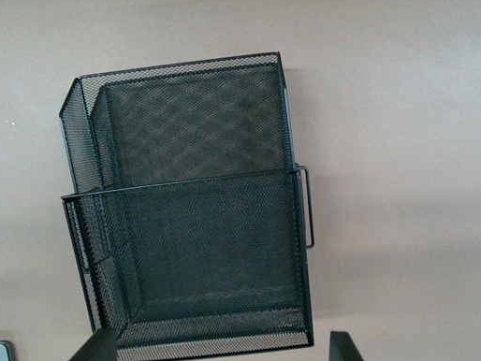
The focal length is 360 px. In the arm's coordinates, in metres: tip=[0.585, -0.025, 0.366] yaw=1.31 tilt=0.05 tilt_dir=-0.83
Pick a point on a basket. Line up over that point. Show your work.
Basket: pixel (186, 220)
Where the gripper would land: (246, 211)
Offset right in the image ≈ -0.087 m
Offset up in the image ≈ -0.013 m
Image right, in the arm's axes = (cos(yaw), sin(yaw)) = (cos(1.31), sin(1.31)) = (0.258, 0.966)
Image up, in the arm's axes = (-sin(yaw), cos(yaw)) = (-0.966, 0.258)
Move = offset right × image right + offset up × image up = -0.087 × (0.258, 0.966) + (-0.013) × (-0.966, 0.258) = (-0.010, -0.087) m
Goal = tip + move = (0.585, -0.025) + (-0.010, -0.087) = (0.575, -0.112) m
Distance to move = √((-0.010)² + (-0.087)²) = 0.088 m
Lined up before the move (within 0.02 m)? 0.088 ≥ 0.02, so no
